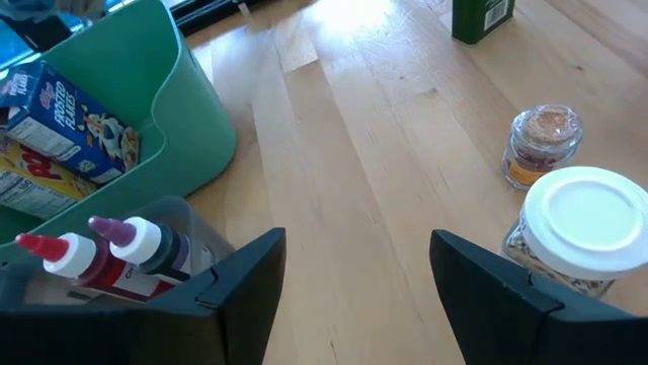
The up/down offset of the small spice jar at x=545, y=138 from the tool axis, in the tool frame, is 1.4 cm up.
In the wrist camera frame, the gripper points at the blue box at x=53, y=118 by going up.
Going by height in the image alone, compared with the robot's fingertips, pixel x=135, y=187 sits higher.
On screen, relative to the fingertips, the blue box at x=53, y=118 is higher.
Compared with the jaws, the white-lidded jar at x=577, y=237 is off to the right.
